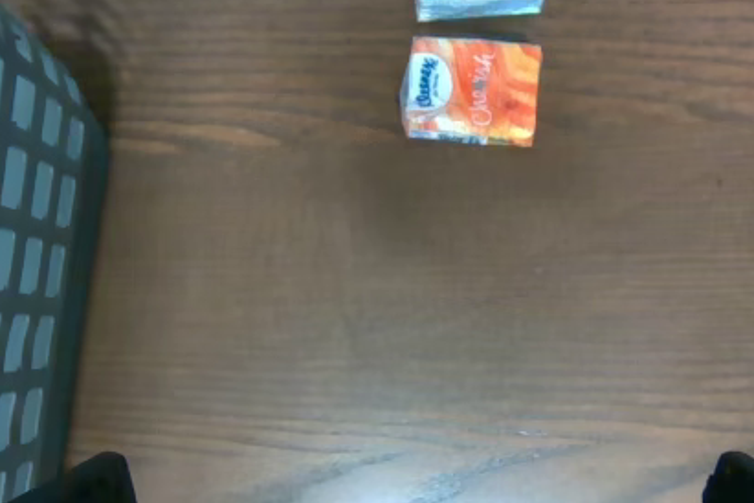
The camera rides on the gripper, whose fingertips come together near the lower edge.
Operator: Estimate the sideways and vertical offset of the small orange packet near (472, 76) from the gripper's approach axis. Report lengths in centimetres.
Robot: right by 3 centimeters / up by 3 centimeters
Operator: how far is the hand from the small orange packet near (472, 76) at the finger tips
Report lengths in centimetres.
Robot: 28 centimeters
